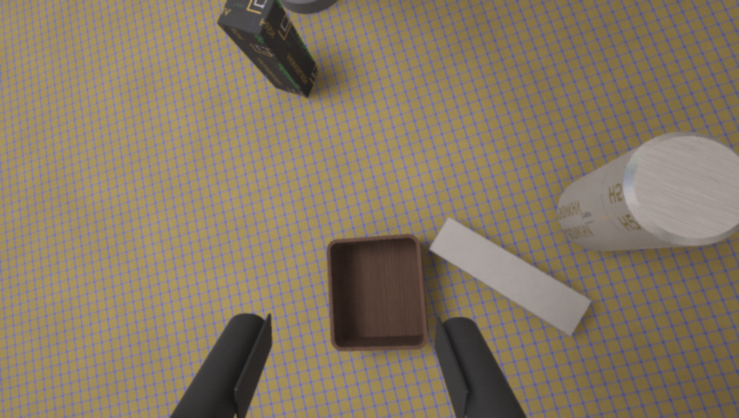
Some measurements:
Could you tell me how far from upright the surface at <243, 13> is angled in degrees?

90 degrees

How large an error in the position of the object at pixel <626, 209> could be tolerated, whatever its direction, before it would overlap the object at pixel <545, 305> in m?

0.038m

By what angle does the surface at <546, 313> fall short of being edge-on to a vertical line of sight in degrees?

90 degrees

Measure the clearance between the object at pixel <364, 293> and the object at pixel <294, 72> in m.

0.157m

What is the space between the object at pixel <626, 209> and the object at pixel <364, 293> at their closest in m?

0.122m

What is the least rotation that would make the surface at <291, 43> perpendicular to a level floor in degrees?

0 degrees

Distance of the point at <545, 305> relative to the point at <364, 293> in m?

0.155m

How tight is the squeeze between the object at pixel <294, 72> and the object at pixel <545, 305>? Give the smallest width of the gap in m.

0.192m

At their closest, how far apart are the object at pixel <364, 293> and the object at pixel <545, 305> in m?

0.007m

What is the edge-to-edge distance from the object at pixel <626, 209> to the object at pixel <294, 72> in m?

0.264m

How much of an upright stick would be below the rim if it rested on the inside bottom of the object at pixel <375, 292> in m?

0.040m

